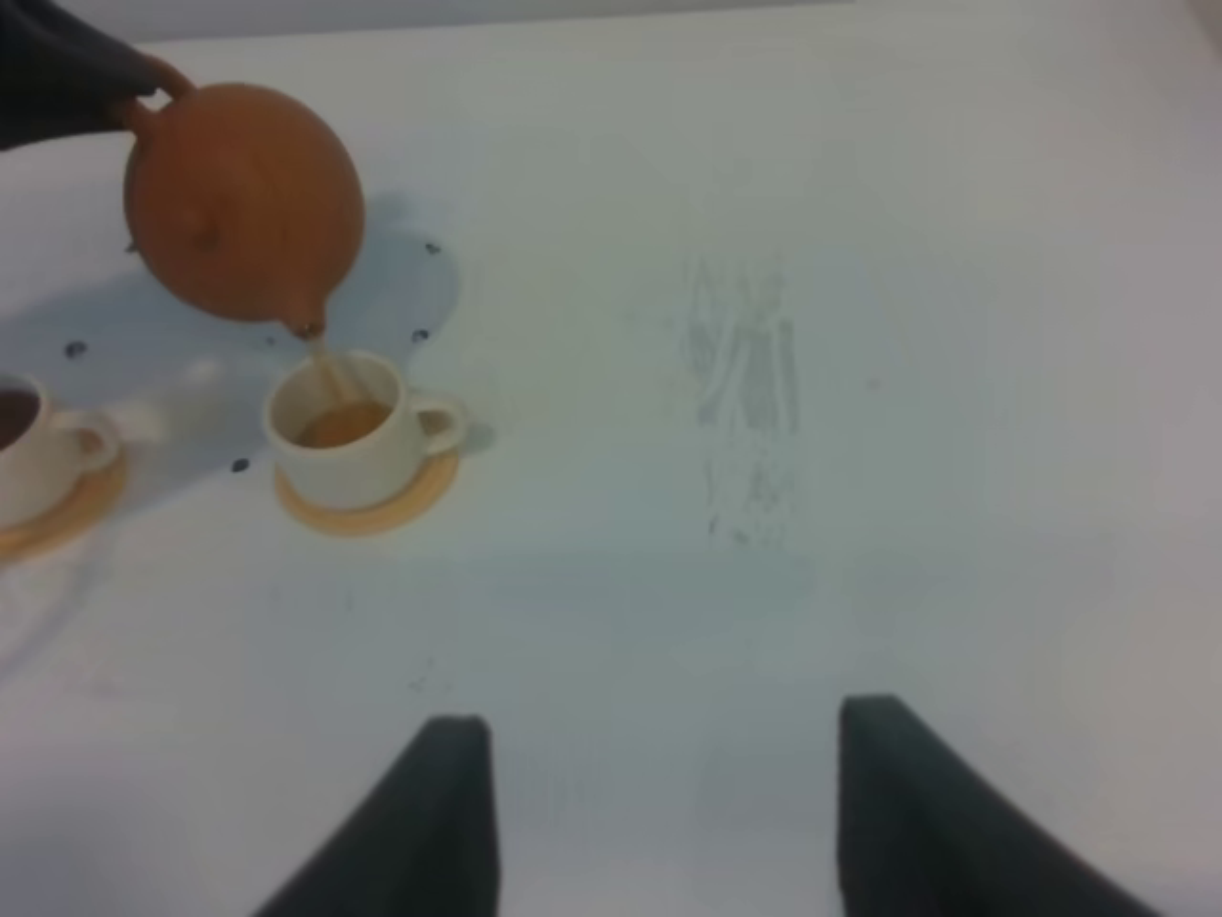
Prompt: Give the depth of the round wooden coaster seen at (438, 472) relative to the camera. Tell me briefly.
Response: Around 45.7 cm.

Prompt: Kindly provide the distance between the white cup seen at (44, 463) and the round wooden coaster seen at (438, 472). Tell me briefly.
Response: Best guess: 14.8 cm.

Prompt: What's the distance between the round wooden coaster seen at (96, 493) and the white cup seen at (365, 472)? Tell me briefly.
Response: ~12.2 cm

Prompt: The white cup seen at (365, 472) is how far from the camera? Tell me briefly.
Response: Looks like 42.7 cm.

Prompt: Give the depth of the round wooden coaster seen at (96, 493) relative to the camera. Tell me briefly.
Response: Approximately 46.6 cm.

